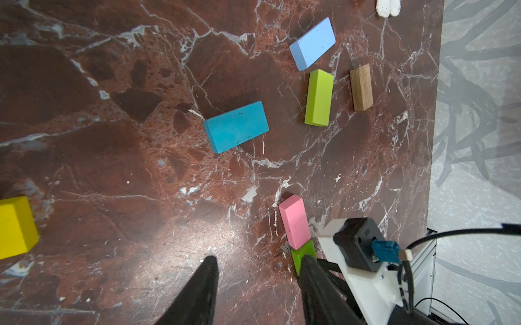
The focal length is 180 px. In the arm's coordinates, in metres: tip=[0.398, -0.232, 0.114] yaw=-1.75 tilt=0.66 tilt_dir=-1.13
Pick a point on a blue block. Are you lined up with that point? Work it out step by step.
Blue block: pixel (241, 124)
Going straight down, the gripper lands at: (204, 207)
Offset right in the image ≈ 0.033 m
Offset up in the image ≈ 0.075 m
Image right, in the arm's axes = (cos(yaw), sin(yaw)) = (cos(-1.75), sin(-1.75)) = (-0.178, -0.984)
Image up, in the arm's axes = (-sin(yaw), cos(yaw)) = (0.984, -0.178)
Move = offset right · image right + offset up · image up = 0.033 · (-0.178, -0.984) + 0.075 · (0.984, -0.178) = (0.068, -0.046) m
Goal = tip + move = (0.398, -0.232) + (0.068, -0.046) = (0.466, -0.278) m
Length of the move = √(0.068² + (-0.046)²) = 0.082 m
Lined up (within 0.02 m)? 0.082 ≥ 0.02, so no
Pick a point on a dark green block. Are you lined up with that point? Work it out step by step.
Dark green block: pixel (308, 247)
Going straight down, the gripper lands at: (204, 207)
Offset right in the image ≈ 0.131 m
Offset up in the image ≈ -0.072 m
Image right, in the arm's axes = (cos(yaw), sin(yaw)) = (cos(-1.75), sin(-1.75)) = (-0.178, -0.984)
Image up, in the arm's axes = (-sin(yaw), cos(yaw)) = (0.984, -0.178)
Move = offset right · image right + offset up · image up = 0.131 · (-0.178, -0.984) + (-0.072) · (0.984, -0.178) = (-0.094, -0.116) m
Goal = tip + move = (0.398, -0.232) + (-0.094, -0.116) = (0.304, -0.348) m
Length of the move = √((-0.094)² + (-0.116)²) = 0.149 m
Lined up (within 0.02 m)? 0.149 ≥ 0.02, so no
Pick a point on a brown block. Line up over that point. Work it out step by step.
Brown block: pixel (361, 73)
Going straight down, the gripper lands at: (204, 207)
Offset right in the image ≈ 0.224 m
Offset up in the image ≈ 0.151 m
Image right, in the arm's axes = (cos(yaw), sin(yaw)) = (cos(-1.75), sin(-1.75)) = (-0.178, -0.984)
Image up, in the arm's axes = (-sin(yaw), cos(yaw)) = (0.984, -0.178)
Move = offset right · image right + offset up · image up = 0.224 · (-0.178, -0.984) + 0.151 · (0.984, -0.178) = (0.109, -0.247) m
Goal = tip + move = (0.398, -0.232) + (0.109, -0.247) = (0.507, -0.479) m
Length of the move = √(0.109² + (-0.247)²) = 0.270 m
Lined up to begin with (within 0.02 m)? 0.270 ≥ 0.02, so no
